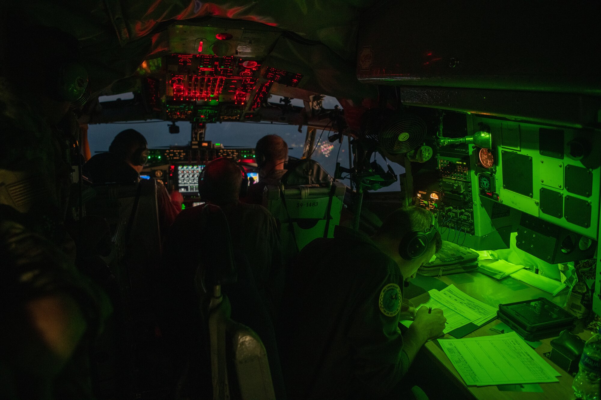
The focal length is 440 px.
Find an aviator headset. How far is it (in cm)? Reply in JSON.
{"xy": [66, 69], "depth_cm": 104.6}
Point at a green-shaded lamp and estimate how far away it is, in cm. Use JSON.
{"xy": [473, 139], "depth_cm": 139.3}
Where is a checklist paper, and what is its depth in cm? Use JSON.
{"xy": [497, 361], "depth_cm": 105.4}
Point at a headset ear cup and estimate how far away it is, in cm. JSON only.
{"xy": [71, 82], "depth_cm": 105.3}
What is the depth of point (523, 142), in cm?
120.3
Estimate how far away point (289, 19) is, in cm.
128.9
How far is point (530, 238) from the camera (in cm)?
130.5
